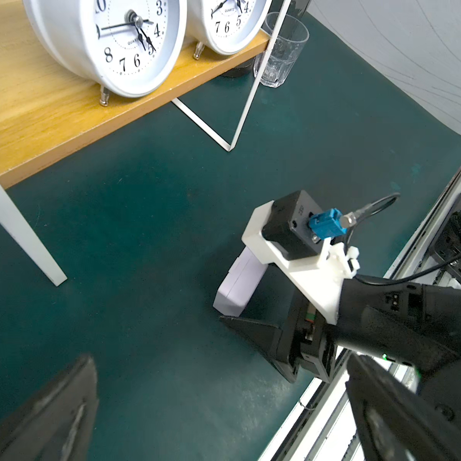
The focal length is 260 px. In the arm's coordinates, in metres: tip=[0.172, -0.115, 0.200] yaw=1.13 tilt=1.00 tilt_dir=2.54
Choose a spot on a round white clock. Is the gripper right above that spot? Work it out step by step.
Round white clock: at (115, 40)
Where the gripper would land: (179, 376)
Error right in the image ≈ -0.068 m
Error up in the image ≈ 0.159 m
Image right, in the arm's axes = (cos(yaw), sin(yaw)) = (cos(1.13), sin(1.13)) = (0.427, 0.904)
Image up, in the arm's axes = (-sin(yaw), cos(yaw)) = (-0.904, 0.427)
Move = error right * image right + error up * image up = -0.068 * (0.427, 0.904) + 0.159 * (-0.904, 0.427) = (-0.173, 0.006) m
New position = tip + move = (0.172, -0.115) + (-0.173, 0.006) = (-0.001, -0.109) m
Length of the move = sqrt((-0.173)^2 + 0.006^2) = 0.173 m
Lined up (within 0.02 m)? 0.173 >= 0.02, so no
